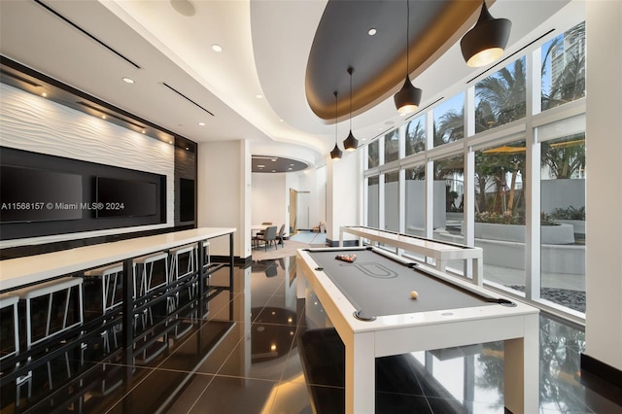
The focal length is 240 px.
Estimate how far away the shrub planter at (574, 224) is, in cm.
301.2
